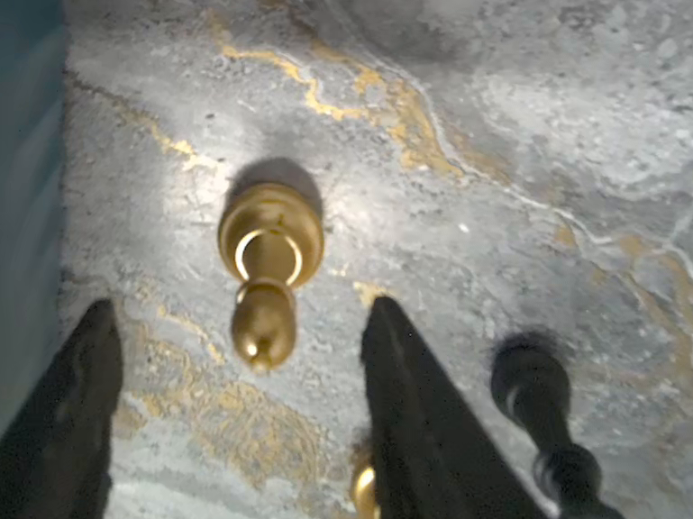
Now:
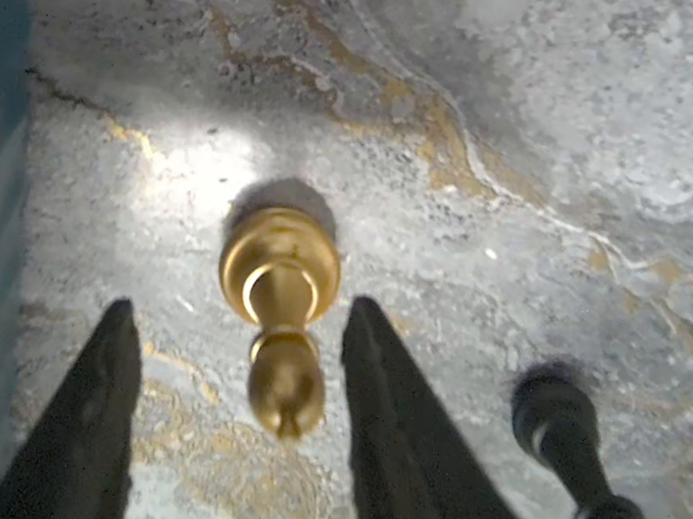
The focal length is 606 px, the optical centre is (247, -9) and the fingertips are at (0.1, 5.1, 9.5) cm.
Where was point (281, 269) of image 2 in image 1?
[269, 235]
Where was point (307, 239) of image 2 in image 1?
[294, 210]
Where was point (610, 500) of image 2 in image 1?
[565, 450]
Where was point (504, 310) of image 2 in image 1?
[479, 281]
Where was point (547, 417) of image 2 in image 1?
[519, 379]
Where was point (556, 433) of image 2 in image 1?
[526, 394]
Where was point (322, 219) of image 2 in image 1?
[308, 195]
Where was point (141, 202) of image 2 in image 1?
[151, 179]
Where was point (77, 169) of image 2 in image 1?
[97, 150]
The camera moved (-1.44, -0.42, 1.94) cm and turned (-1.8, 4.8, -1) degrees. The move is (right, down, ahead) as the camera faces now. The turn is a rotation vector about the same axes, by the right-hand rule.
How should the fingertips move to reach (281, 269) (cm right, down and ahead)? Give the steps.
Match in image 1: (269, 235)
Lens distortion: small
Corrected for the turn = (269, 235) rotated by (1.8, -4.8, 1) degrees = (214, 213)
Disparity in x = 214 − 281 = -67 px
Pixels from centre = 214 − 247 = -33 px
Depth = (focal length × move right − pixels from centre × move ahead) / disparity = (606 × (-1.44) − (-33) × 1.94) / (-67) = (-872.64 − (-64.02)) / (-67) = -808.62 / (-67) = 12.1 cm
Right of the camera ≈ 0.7 cm
Down from the camera ≈ 5.2 cm
From the fingertips = (right, down, depth) − fingertips = (0.7, 5.2, 12.1) − (0.1, 5.1, 9.5) = (0.6, 0.1, 2.6) cm
Between the fingers? no
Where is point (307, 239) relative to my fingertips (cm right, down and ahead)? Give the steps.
Match in image 1: (294, 210)
Lens distortion: small
Corrected for the turn = (294, 210) rotated by (1.8, -4.8, 1) degrees = (239, 188)
Disparity in x = 239 − 307 = -68 px
Pixels from centre = 239 − 247 = -8 px
Depth = (focal length × move right − pixels from centre × move ahead) / disparity = (606 × (-1.44) − (-8) × 1.94) / (-68) = (-872.64 − (-15.52)) / (-68) = -857.12 / (-68) = 12.6 cm
Right of the camera ≈ 1.3 cm
Down from the camera ≈ 4.8 cm
From the fingertips = (right, down, depth) − fingertips = (1.3, 4.8, 12.6) − (0.1, 5.1, 9.5) = (1.2, -0.3, 3.1) cm
Between the fingers? no
